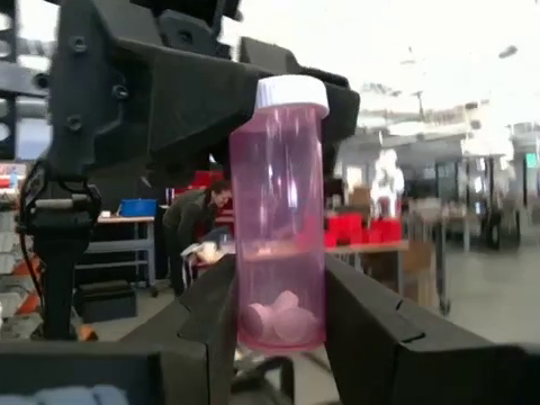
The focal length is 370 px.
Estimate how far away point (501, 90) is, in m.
4.789
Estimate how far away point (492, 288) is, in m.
4.016
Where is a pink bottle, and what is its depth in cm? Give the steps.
Pixel: (276, 147)
Edges: (275, 351), (279, 77)
Apparent size = √((279 − 275)² + (351 − 77)²) = 274 px
True size ≈ 6.5 cm
Depth = focal length × true size ÷ apparent size = 370 × 6.5 ÷ 274 = 8.8 cm
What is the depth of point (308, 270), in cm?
8.9
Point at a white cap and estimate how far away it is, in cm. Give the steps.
Pixel: (288, 89)
Edges: (258, 89), (327, 99)
Apparent size = √((327 − 258)² + (99 − 89)²) = 70 px
True size ≈ 1.7 cm
Depth = focal length × true size ÷ apparent size = 370 × 1.7 ÷ 70 = 9.0 cm
